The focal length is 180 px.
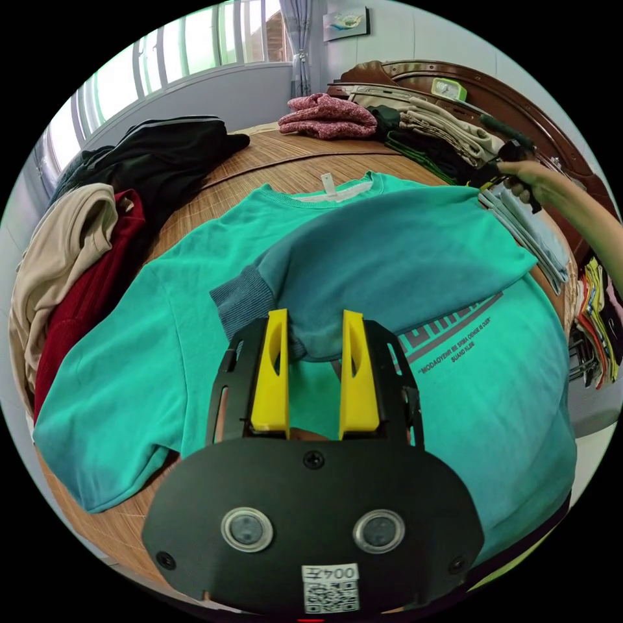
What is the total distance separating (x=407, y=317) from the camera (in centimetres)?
17.0

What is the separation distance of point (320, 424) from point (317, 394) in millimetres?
24

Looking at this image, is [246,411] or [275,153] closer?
[246,411]

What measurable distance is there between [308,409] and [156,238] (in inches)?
15.62

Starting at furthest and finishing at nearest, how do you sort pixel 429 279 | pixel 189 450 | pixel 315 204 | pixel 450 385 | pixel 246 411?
pixel 315 204, pixel 429 279, pixel 450 385, pixel 189 450, pixel 246 411

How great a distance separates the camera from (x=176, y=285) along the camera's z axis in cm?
18.8

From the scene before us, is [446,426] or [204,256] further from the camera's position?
[204,256]

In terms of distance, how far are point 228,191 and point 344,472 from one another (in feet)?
1.469

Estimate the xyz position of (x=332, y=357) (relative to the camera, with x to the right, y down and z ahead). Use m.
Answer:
(0.017, 0.036, 0.157)

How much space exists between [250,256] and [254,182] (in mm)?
241

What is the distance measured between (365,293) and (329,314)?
1.71 inches

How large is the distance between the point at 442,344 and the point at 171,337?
286 mm

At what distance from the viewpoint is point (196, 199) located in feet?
1.004

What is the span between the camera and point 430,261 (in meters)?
0.195

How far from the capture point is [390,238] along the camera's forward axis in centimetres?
19.9

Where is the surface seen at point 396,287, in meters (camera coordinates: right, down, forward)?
(0.088, -0.031, 0.180)

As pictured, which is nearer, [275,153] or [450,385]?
[450,385]

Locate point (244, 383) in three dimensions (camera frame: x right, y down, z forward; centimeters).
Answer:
(-3.0, 3.0, 7.4)

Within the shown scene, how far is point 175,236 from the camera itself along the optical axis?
0.253m

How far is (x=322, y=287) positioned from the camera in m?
0.174

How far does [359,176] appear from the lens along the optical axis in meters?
0.324

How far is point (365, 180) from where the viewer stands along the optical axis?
0.972 ft

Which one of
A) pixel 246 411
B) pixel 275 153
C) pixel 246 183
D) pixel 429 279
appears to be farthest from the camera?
pixel 275 153
